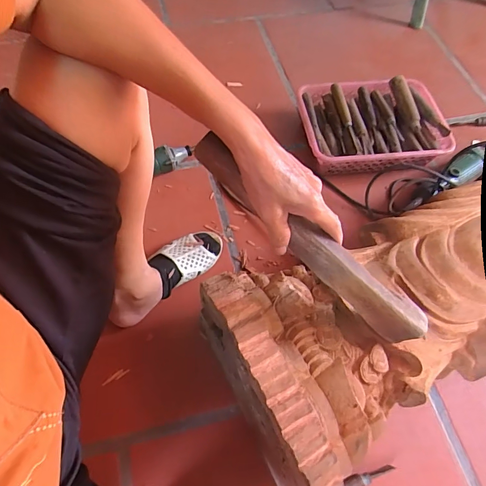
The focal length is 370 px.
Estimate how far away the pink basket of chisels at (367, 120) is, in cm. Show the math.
Endpoints: (305, 131), (444, 118)
Physical span ≈ 32.2 cm
Span in the image = √((444 − 305)² + (131 − 118)²) = 140 px
Distance from the camera = focal length × physical span ÷ span in the image = 370 × 32.2 ÷ 140 = 85.1 cm
